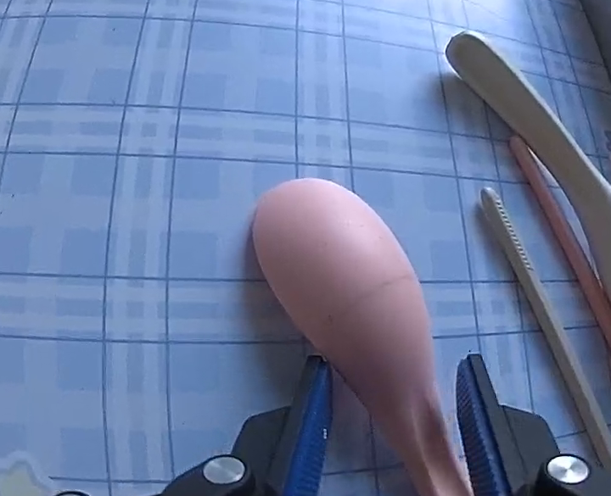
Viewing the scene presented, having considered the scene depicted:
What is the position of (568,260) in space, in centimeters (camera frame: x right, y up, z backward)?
(8.7, -0.4, -15.9)

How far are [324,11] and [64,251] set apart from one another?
115 millimetres

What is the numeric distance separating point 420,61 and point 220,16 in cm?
7.1

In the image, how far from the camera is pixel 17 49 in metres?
0.140

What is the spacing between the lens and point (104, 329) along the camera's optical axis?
12.3cm

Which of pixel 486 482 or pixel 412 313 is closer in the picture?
pixel 486 482

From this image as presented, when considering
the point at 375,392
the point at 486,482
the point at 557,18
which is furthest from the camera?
the point at 557,18

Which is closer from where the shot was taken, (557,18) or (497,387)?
(497,387)

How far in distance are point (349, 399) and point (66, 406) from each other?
0.236 ft

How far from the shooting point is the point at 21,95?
0.136 meters

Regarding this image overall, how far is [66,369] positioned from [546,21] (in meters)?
0.224

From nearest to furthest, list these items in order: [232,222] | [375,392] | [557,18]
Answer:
1. [375,392]
2. [232,222]
3. [557,18]

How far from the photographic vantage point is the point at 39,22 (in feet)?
0.473

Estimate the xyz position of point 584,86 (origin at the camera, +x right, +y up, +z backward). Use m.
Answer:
(0.115, 0.069, -0.190)

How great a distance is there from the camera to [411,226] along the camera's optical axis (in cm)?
15.0

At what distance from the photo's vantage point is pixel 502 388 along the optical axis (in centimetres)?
14.0

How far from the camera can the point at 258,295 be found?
0.441 ft

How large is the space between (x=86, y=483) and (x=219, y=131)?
100 millimetres

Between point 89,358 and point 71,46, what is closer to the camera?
point 89,358

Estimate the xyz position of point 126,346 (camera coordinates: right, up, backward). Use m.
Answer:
(-0.045, -0.024, -0.123)

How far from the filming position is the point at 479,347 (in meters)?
0.143

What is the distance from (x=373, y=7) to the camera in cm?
17.5
